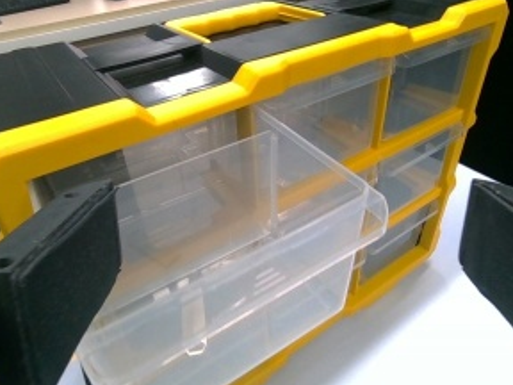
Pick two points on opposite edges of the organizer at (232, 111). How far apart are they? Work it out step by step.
Actual size ≈ 32.6 cm
Opposite edges: (224, 11), (292, 352)
Size in pixels = sqrt((292 - 224)^2 + (352 - 11)^2) = 348 px
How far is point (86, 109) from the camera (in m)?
0.175
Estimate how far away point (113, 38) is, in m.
1.200
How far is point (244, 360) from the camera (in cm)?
17.4
